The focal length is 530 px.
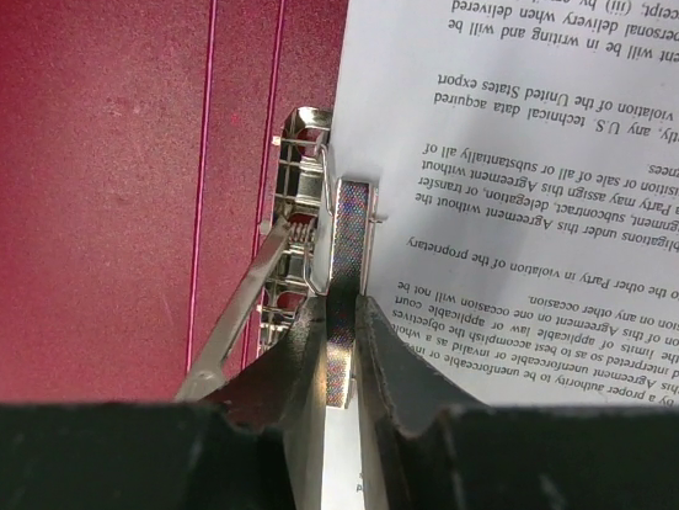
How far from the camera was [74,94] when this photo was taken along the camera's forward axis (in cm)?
15.4

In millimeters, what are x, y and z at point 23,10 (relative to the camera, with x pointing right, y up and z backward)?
(-90, 69, -150)

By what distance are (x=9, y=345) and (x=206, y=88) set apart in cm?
11.6

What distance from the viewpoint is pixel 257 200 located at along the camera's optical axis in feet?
0.498

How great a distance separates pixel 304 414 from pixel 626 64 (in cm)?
10.7

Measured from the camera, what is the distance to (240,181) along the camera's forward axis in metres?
0.151

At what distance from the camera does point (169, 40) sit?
144 millimetres

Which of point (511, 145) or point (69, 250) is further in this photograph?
point (69, 250)

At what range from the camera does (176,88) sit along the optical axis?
147 millimetres

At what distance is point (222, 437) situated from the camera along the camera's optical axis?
0.121 ft

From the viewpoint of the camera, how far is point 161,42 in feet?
0.474

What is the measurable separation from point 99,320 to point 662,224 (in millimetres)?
166

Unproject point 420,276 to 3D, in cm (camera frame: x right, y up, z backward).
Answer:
(2.2, -0.6, -14.3)

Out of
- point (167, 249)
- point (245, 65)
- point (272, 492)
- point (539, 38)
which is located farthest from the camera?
point (167, 249)

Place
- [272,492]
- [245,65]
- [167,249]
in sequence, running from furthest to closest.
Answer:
[167,249], [245,65], [272,492]

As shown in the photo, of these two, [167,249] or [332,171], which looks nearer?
[332,171]

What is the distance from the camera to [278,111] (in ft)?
0.471

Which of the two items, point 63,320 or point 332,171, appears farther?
point 63,320

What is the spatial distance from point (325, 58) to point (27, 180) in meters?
0.101

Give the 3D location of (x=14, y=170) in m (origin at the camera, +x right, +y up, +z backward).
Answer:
(-0.101, 0.026, -0.165)

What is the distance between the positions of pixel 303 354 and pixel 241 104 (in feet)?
0.254

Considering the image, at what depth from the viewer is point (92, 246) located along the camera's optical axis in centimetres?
16.7

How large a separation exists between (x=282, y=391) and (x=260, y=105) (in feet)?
0.289
